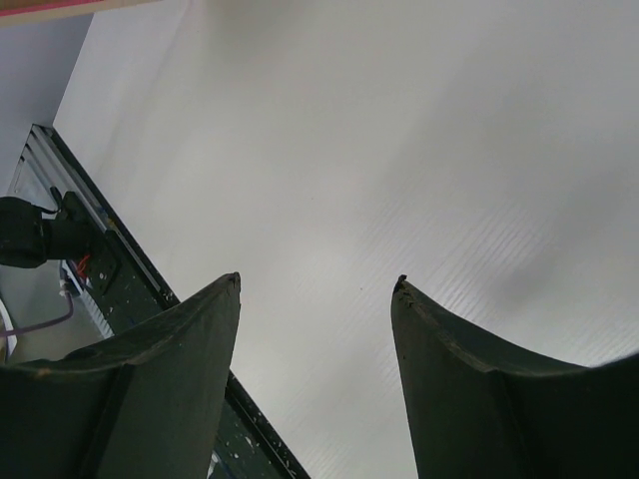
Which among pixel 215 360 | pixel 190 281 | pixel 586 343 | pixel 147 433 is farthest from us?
pixel 190 281

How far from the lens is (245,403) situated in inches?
17.47

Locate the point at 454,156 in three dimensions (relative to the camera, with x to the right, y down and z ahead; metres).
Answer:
(0.111, -0.069, 0.324)

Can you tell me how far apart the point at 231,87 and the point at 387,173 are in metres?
0.236

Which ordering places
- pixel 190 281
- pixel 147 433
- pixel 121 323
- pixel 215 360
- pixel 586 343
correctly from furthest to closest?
pixel 121 323
pixel 190 281
pixel 586 343
pixel 215 360
pixel 147 433

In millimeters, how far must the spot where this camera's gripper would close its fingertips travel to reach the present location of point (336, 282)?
234

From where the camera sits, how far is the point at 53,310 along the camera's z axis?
26.68 inches

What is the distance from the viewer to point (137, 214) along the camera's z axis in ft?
1.844

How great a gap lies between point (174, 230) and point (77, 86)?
37.6cm

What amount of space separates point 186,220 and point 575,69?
433 millimetres

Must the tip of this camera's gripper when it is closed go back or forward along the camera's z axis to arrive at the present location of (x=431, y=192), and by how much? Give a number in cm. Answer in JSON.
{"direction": "forward", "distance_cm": 18.4}

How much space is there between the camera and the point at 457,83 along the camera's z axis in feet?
1.064

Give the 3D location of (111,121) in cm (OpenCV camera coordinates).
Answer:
(-32.9, -18.5, 60.9)

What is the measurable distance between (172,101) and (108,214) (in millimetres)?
209

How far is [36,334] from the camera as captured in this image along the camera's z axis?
0.706 meters

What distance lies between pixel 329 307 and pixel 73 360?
324 mm

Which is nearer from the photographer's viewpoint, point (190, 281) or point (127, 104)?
point (190, 281)

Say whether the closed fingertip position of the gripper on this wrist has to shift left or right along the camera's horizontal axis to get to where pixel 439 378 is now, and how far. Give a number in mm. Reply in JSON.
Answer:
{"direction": "right", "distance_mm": 30}

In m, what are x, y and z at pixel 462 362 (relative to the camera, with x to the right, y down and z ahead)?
(0.027, 0.024, 0.074)

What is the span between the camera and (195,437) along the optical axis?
9.9cm

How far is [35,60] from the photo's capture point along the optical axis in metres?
0.694

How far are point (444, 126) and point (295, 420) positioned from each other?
0.321 m

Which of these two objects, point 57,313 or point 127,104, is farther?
point 57,313

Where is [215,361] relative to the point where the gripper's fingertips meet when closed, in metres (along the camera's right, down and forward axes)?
(-0.029, 0.019, -0.033)

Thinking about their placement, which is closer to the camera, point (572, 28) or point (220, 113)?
point (572, 28)

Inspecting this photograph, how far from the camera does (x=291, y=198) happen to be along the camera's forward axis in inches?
16.25

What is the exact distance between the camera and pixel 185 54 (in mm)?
519
